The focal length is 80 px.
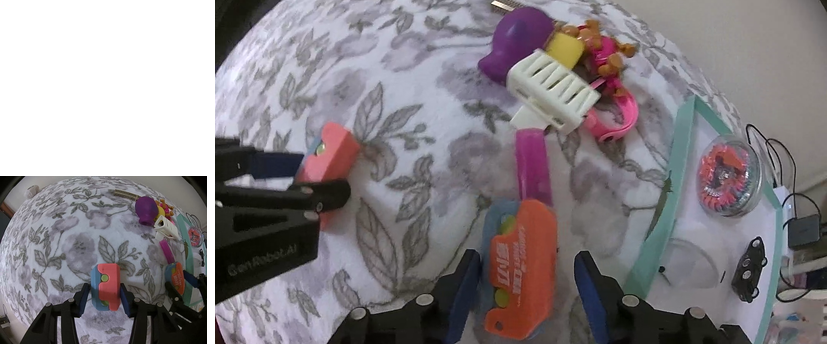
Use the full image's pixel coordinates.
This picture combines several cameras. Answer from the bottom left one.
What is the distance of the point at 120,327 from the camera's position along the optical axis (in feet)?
0.367

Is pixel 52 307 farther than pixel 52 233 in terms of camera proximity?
No

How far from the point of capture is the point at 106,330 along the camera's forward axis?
0.363ft

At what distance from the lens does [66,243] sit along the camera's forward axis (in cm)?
13.6

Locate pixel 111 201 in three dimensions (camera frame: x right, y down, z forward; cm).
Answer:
(2.1, -16.1, 15.3)

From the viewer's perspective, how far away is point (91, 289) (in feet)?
0.365

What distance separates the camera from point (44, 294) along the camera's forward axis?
120 mm

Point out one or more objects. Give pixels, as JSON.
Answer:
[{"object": "orange block", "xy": [176, 277]}]

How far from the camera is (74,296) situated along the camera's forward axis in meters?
0.087

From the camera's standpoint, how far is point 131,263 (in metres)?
0.130

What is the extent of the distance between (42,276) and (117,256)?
153mm

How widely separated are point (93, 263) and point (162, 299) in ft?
0.523

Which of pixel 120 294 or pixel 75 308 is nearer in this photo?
pixel 75 308

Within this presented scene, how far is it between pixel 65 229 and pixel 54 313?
150 mm

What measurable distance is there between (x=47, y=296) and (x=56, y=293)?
26mm

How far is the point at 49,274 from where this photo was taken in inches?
4.99

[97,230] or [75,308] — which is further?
[97,230]

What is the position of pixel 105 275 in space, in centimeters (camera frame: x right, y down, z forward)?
(0.3, 1.5, 10.7)
